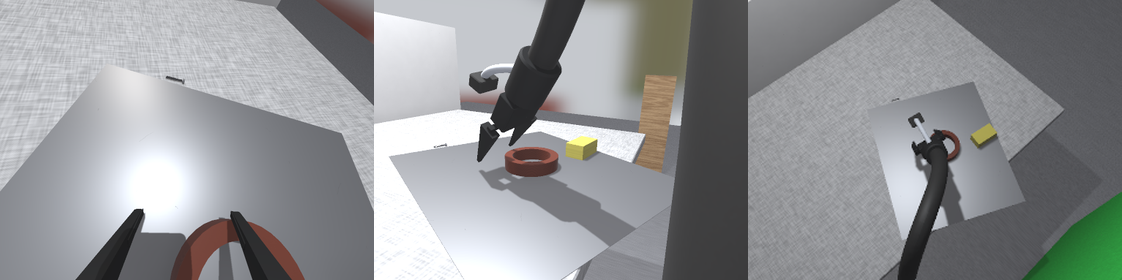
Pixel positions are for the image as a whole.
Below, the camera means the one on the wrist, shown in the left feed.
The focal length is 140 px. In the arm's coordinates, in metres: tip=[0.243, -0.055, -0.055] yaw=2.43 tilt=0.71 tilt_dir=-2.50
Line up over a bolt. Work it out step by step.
Bolt: at (175, 79)
Going straight down, the gripper lands at: (182, 212)
Gap right in the image ≈ -0.016 m
Gap up in the image ≈ 0.184 m
Image right, in the arm's axes = (cos(yaw), sin(yaw)) = (cos(2.43), sin(2.43)) = (-0.757, 0.653)
Image up, in the arm's axes = (-sin(yaw), cos(yaw)) = (-0.653, -0.757)
Move = gap right · image right + gap up · image up = -0.016 · (-0.757, 0.653) + 0.184 · (-0.653, -0.757) = (-0.108, -0.150) m
Target = tip + move = (0.243, -0.055) + (-0.108, -0.150) = (0.135, -0.205) m
Distance to move = √((-0.108)² + (-0.150)²) = 0.185 m
Lined up to begin with (within 0.02 m)? 0.185 ≥ 0.02, so no
